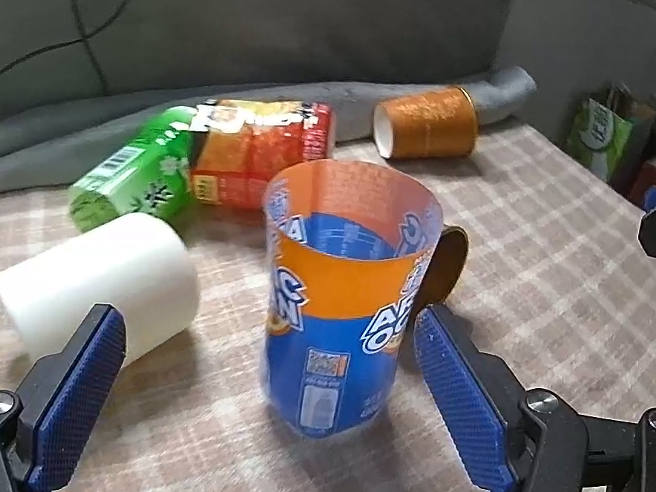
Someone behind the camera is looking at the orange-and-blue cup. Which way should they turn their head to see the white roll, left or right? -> Left.
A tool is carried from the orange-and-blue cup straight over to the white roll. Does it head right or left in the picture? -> Left.
